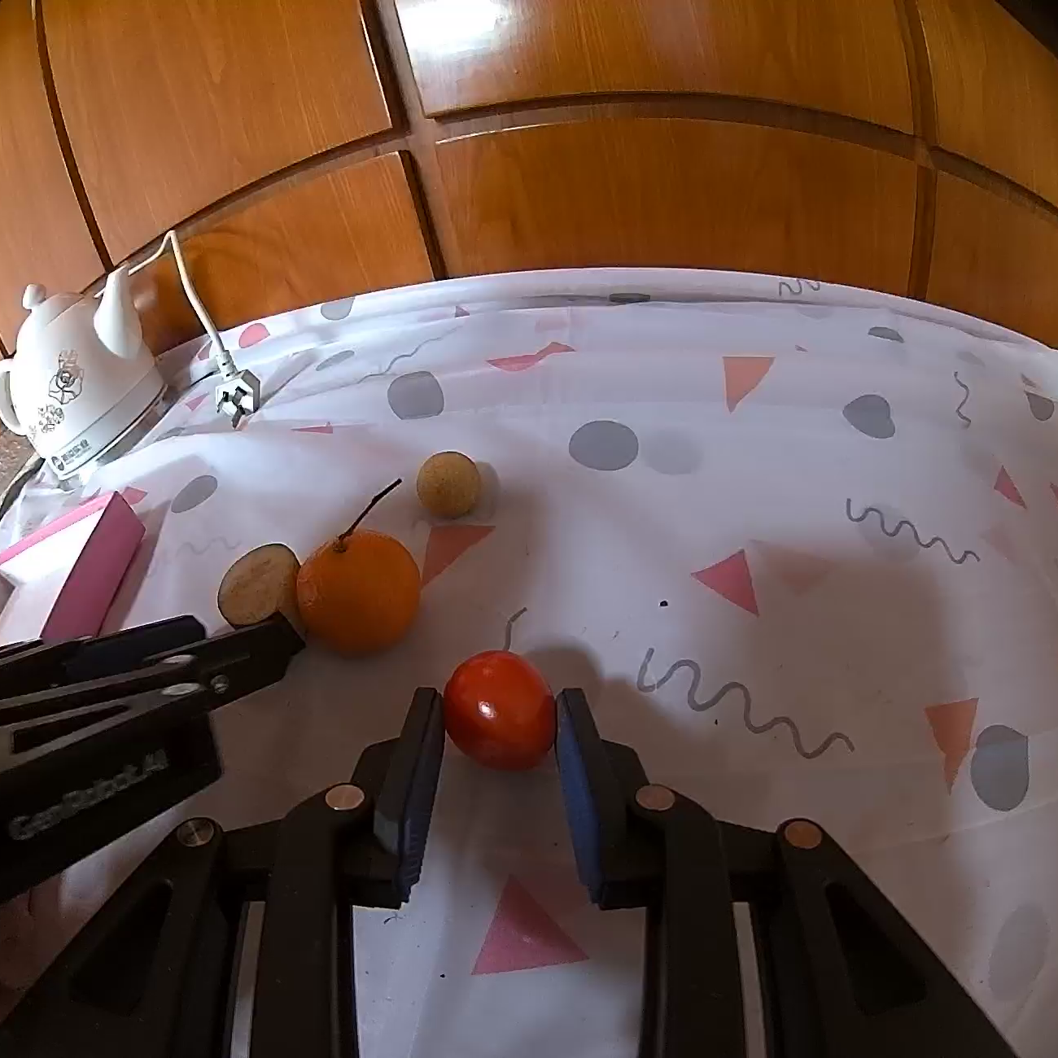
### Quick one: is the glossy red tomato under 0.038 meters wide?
yes

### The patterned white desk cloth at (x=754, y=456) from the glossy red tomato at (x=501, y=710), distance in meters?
0.16

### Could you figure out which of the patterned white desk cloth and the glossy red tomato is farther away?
patterned white desk cloth

